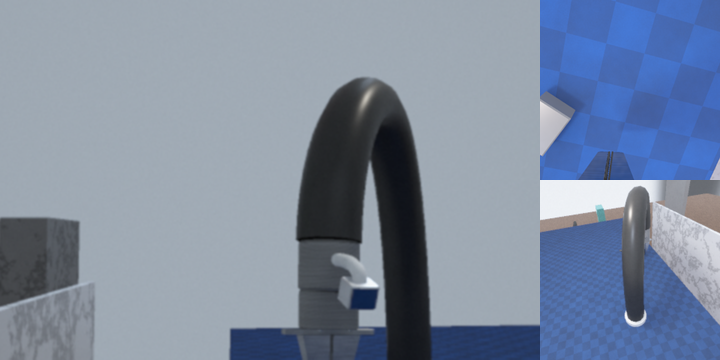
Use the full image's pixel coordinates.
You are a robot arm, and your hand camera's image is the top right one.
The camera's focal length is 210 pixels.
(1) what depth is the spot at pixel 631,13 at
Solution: 153 millimetres
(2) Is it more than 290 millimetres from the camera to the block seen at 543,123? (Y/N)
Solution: N
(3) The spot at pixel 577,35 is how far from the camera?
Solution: 156 millimetres
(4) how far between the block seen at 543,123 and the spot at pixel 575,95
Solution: 32 millimetres
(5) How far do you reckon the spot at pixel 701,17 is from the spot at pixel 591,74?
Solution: 95 millimetres
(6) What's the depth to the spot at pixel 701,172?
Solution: 199 millimetres
